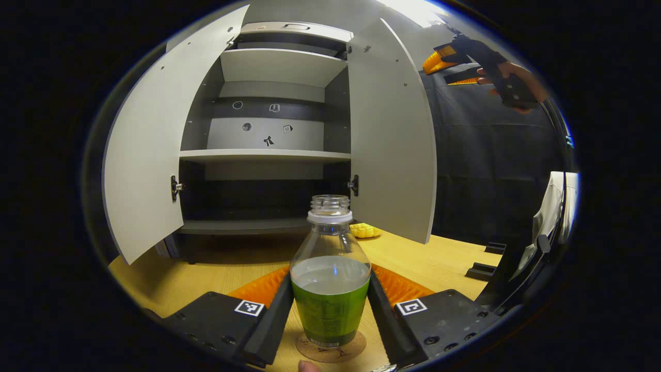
The estimated depth of the bottle at (x=330, y=268) from the camera is 9.7 cm.
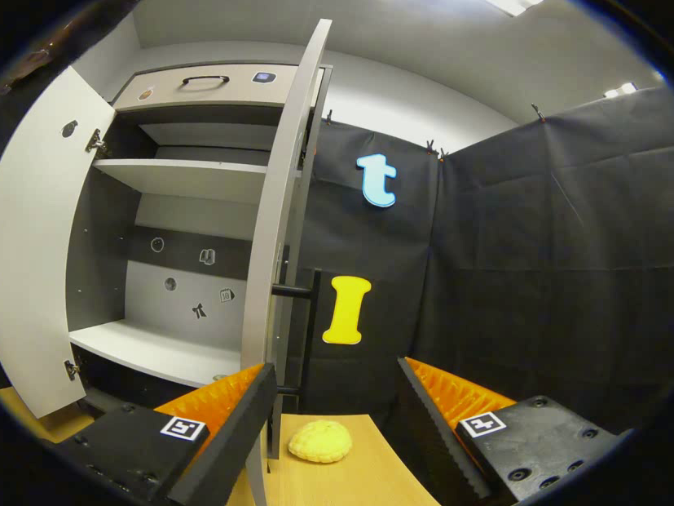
The estimated depth of the spot at pixel (x=432, y=404) from the camera is 8.7 cm.
